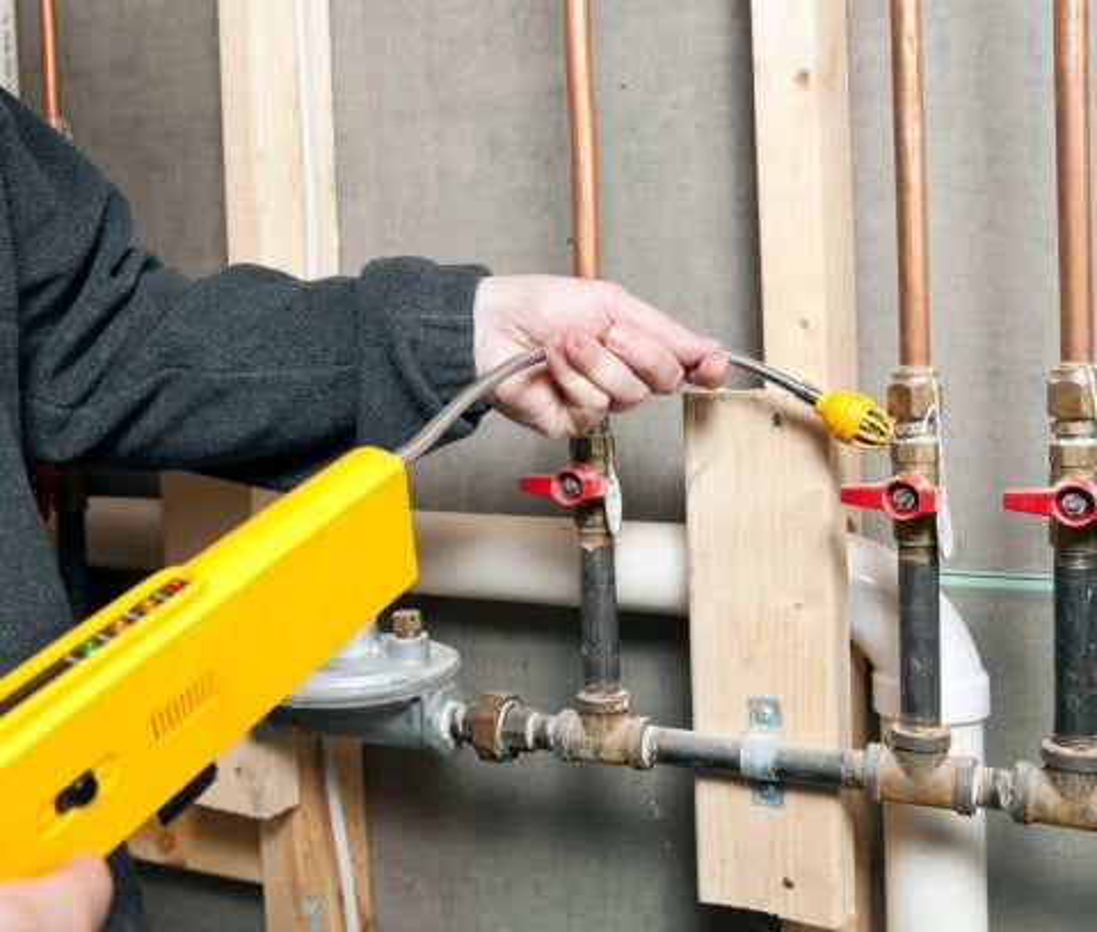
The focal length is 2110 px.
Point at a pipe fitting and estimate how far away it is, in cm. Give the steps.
Position in the image: (922, 780)
Edges: (865, 768), (979, 789)
Span in pixels = √((979 − 865)² + (789 − 768)²) = 116 px
Actual span ≈ 6.3 cm
Depth = focal length × actual span ÷ span in pixels = 2110 × 6.3 ÷ 116 = 114.6 cm
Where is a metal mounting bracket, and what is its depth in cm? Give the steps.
Position in the image: (762, 752)
Edges: (762, 697), (764, 805)
Span in pixels = √((764 − 762)² + (805 − 697)²) = 108 px
Actual span ≈ 6.2 cm
Depth = focal length × actual span ÷ span in pixels = 2110 × 6.2 ÷ 108 = 121.1 cm
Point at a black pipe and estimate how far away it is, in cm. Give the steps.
Position in the image: (778, 757)
Edges: (650, 743), (860, 770)
Span in pixels = √((860 − 650)² + (770 − 743)²) = 212 px
Actual span ≈ 12.0 cm
Depth = focal length × actual span ÷ span in pixels = 2110 × 12.0 ÷ 212 = 119.4 cm
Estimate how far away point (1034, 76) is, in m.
1.23
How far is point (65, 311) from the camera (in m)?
1.17
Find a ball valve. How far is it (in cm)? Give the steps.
Position in the image: (894, 496)
Edges: (839, 496), (935, 496)
Span in pixels = 935 − 839 = 96 px
Actual span ≈ 5.2 cm
Depth = focal length × actual span ÷ span in pixels = 2110 × 5.2 ÷ 96 = 114.3 cm
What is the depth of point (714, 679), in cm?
124.2
